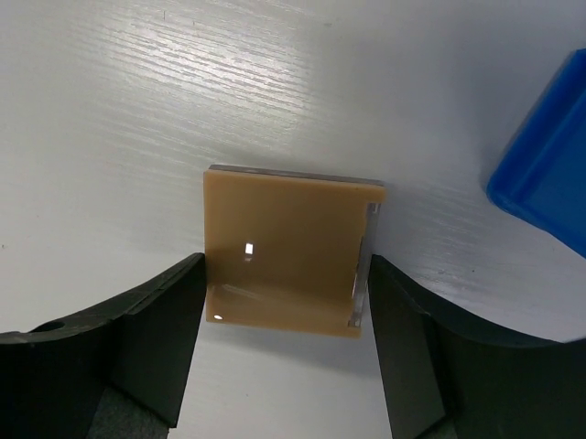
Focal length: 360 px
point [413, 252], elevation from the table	0.00 metres
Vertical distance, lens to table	0.13 metres
